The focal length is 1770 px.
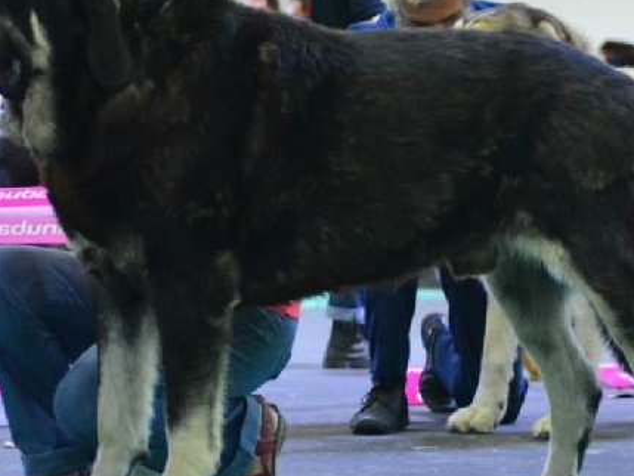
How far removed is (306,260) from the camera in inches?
138

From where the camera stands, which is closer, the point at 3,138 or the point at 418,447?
the point at 418,447

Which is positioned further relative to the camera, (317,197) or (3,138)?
(3,138)

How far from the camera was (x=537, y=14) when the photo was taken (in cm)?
522

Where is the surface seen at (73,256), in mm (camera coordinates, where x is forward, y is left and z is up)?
(3807, 523, -40)

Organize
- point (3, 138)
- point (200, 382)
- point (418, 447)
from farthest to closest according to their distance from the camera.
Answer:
point (3, 138)
point (418, 447)
point (200, 382)

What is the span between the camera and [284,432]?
13.3 ft

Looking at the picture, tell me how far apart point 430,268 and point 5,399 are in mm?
992

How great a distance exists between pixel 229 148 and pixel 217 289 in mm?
271

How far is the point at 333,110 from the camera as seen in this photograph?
3.48 meters

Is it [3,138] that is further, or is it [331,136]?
[3,138]

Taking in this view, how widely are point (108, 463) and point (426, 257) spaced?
76 centimetres

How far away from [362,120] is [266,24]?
27 cm

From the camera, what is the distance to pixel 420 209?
11.6 feet

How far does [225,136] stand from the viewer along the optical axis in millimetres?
3398

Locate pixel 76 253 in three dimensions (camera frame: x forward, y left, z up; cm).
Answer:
(352, 48, -3)

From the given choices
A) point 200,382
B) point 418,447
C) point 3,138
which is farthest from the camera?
point 3,138

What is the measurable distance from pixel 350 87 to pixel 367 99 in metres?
0.04

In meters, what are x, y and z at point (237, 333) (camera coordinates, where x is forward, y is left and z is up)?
(3.82, 0.17, -0.20)

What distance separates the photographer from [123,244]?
338 centimetres

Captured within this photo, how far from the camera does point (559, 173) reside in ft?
11.4

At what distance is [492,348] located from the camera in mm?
5412

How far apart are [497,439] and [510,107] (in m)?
1.88
